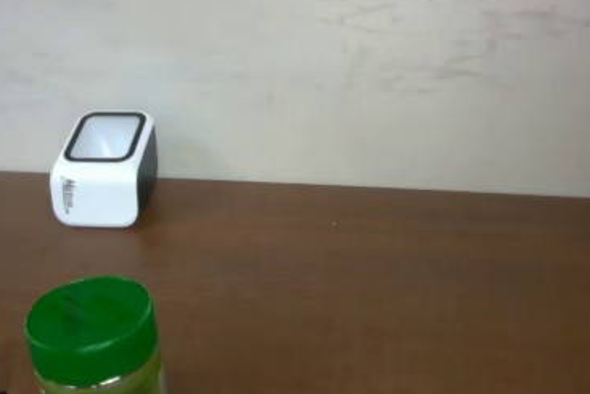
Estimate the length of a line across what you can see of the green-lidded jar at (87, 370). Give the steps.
Real size: about 6.0 cm
Opposite edges: (39, 379), (159, 359)
Apparent size = sqrt((159 - 39)^2 + (379 - 359)^2) = 122 px
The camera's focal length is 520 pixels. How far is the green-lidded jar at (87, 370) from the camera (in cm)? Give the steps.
Distance from the camera = focal length * real size / apparent size = 520 * 6.0 / 122 = 25.6 cm
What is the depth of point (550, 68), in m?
0.538
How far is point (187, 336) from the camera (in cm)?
38.7
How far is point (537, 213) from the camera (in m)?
0.561
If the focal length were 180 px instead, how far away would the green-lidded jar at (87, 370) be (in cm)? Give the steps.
Distance from the camera = focal length * real size / apparent size = 180 * 6.0 / 122 = 8.9 cm
